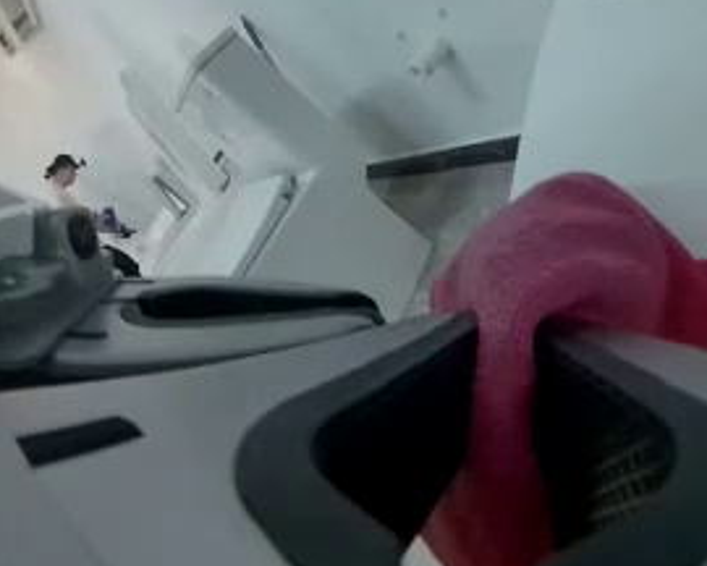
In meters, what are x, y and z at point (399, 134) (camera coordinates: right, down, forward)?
(0.123, -0.440, 1.156)

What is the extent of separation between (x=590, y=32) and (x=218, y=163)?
1380 mm

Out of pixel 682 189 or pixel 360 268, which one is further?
pixel 360 268

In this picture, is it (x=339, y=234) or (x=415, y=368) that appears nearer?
(x=415, y=368)

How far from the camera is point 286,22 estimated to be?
95.7cm

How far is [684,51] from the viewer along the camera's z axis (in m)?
0.12

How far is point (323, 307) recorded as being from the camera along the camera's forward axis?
0.16m

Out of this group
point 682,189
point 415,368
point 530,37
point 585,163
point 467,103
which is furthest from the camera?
point 467,103

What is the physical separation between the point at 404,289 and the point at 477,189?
334 millimetres

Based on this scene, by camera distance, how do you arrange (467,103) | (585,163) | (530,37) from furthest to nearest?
(467,103), (530,37), (585,163)

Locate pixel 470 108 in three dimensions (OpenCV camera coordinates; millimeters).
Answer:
(264, -408, 856)

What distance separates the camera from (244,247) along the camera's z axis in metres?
0.82

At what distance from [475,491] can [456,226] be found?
999 mm

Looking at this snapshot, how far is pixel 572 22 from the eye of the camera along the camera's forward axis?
0.19 meters

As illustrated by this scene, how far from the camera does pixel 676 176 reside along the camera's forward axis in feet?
0.38

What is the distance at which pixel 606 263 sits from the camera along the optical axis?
0.10 metres

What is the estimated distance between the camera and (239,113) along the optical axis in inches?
30.60

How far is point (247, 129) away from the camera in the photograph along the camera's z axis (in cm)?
82.3

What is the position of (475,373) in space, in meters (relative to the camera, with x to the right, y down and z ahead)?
(0.030, 0.025, 0.104)

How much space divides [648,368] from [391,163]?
1.35 m

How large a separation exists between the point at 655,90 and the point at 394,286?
2.951 ft

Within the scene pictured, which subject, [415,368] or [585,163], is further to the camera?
[585,163]
